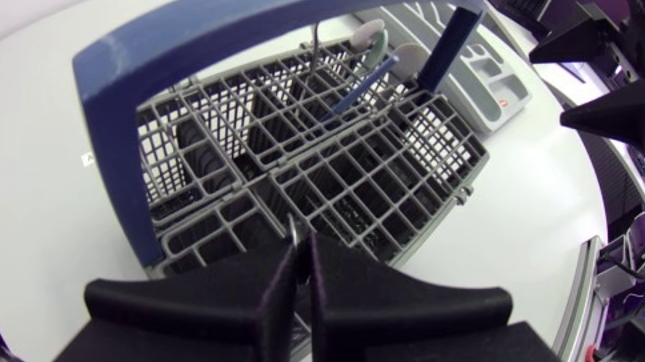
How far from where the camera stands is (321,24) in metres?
0.454

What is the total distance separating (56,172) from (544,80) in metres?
1.143

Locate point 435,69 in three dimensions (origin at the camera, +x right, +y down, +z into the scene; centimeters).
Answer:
(8.3, -7.9, 19.8)

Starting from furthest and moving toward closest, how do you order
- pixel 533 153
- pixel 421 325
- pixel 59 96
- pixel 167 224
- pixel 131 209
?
pixel 533 153
pixel 59 96
pixel 167 224
pixel 131 209
pixel 421 325

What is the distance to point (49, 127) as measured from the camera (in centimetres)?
22.6

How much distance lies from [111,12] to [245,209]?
1.519 feet

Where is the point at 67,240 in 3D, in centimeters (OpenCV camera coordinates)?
(-21.7, 5.6, 18.7)

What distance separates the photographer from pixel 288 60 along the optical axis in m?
0.193

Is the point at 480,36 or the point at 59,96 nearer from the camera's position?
the point at 59,96

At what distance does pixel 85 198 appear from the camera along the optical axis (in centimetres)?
21.1

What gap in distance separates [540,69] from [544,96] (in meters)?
0.236

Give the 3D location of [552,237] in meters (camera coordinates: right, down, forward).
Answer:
(0.353, 0.093, 0.360)

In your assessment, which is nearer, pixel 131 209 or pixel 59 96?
pixel 131 209

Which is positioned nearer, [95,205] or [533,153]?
[95,205]

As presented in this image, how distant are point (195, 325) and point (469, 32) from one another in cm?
20.6

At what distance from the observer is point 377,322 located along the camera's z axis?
39mm

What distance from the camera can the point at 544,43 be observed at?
0.604ft

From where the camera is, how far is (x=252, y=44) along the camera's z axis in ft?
0.185

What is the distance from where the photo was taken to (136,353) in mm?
35

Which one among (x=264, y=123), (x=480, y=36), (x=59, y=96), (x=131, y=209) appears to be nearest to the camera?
(x=131, y=209)

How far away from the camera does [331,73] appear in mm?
197

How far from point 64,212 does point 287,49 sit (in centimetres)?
34.2

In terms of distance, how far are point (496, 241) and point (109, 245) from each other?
15.97 inches
